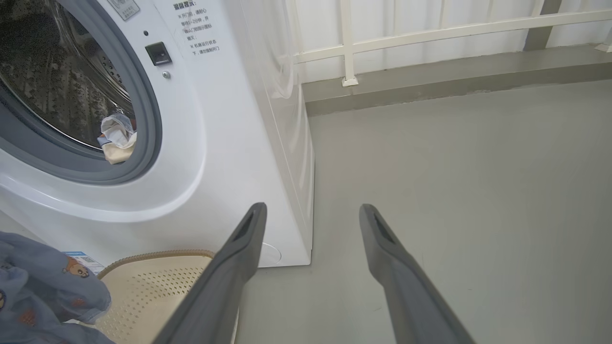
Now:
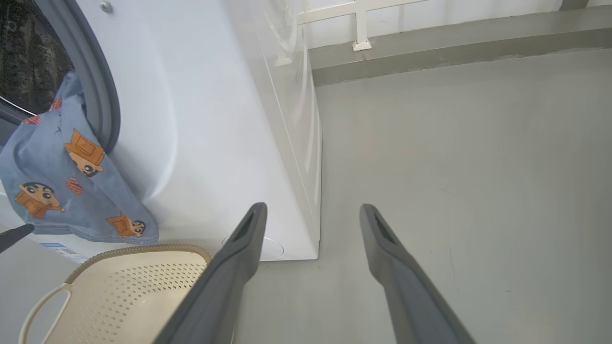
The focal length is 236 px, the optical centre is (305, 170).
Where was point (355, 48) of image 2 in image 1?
[343, 83]
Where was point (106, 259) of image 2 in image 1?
[126, 264]
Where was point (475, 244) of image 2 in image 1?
[442, 251]
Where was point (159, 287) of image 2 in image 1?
[169, 292]
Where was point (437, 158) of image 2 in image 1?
[413, 180]
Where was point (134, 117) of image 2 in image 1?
[171, 146]
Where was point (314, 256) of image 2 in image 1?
[308, 262]
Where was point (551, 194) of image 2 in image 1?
[507, 209]
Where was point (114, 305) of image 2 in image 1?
[129, 307]
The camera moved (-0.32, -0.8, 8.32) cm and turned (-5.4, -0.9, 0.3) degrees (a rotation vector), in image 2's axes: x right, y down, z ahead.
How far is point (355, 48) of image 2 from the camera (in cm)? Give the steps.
Match in image 1: (343, 83)
Lens distortion: small
Corrected for the turn = (343, 83) rotated by (5.4, 0.9, -0.3) degrees = (348, 56)
Parallax in y = 56 − 48 = 8 px, too small to triangulate
Depth by eye ≈ 83.1 cm
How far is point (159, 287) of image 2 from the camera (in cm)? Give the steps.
Match in image 1: (169, 292)
Lens distortion: small
Corrected for the turn = (169, 292) rotated by (5.4, 0.9, -0.3) degrees = (180, 265)
Parallax in y = 265 − 287 = -22 px
Pixels from centre = 265 − 170 = 95 px
Depth = (focal length × move down − pixels from centre × move ahead) / parallax = (236 × (-0.8) − 95 × 8.32) / (-22) = (-188.8 − 790.4) / (-22) = -979.2 / (-22) = 44.5 cm
